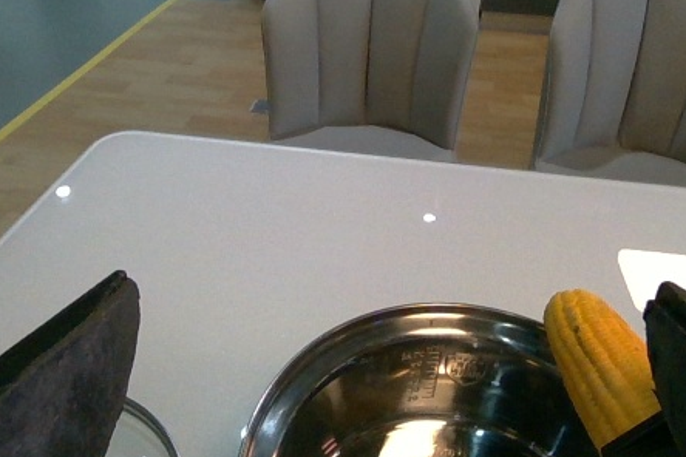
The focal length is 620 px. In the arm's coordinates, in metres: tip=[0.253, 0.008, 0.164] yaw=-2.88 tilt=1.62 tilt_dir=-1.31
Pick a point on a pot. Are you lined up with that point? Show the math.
Pot: pixel (382, 321)
Where the gripper would land if lowered straight down: below the picture
Gap right in the picture ≈ 0.030 m
Gap up in the picture ≈ 0.212 m
Picture right, in the arm's axes = (cos(yaw), sin(yaw)) = (cos(-2.88), sin(-2.88)) = (-0.966, -0.259)
Picture up, in the arm's axes = (-sin(yaw), cos(yaw)) = (0.259, -0.966)
Move = gap right × picture right + gap up × picture up = 0.030 × (-0.966, -0.259) + 0.212 × (0.259, -0.966) = (0.026, -0.213) m
Target = tip + move = (0.253, 0.008) + (0.026, -0.213) = (0.279, -0.205) m
Distance to move = √(0.026² + (-0.213)²) = 0.215 m
Lined up (within 0.02 m)? 0.215 ≥ 0.02, so no
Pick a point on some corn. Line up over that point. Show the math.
Corn: pixel (603, 363)
Where the gripper would land if lowered straight down: below the picture
Gap right in the picture ≈ 0.123 m
Gap up in the picture ≈ 0.132 m
Picture right, in the arm's axes = (cos(yaw), sin(yaw)) = (cos(-2.88), sin(-2.88)) = (-0.966, -0.259)
Picture up, in the arm's axes = (-sin(yaw), cos(yaw)) = (0.259, -0.966)
Move = gap right × picture right + gap up × picture up = 0.123 × (-0.966, -0.259) + 0.132 × (0.259, -0.966) = (-0.085, -0.159) m
Target = tip + move = (0.253, 0.008) + (-0.085, -0.159) = (0.168, -0.151) m
Distance to move = √((-0.085)² + (-0.159)²) = 0.180 m
Lined up before the move (within 0.02 m)? 0.180 ≥ 0.02, so no
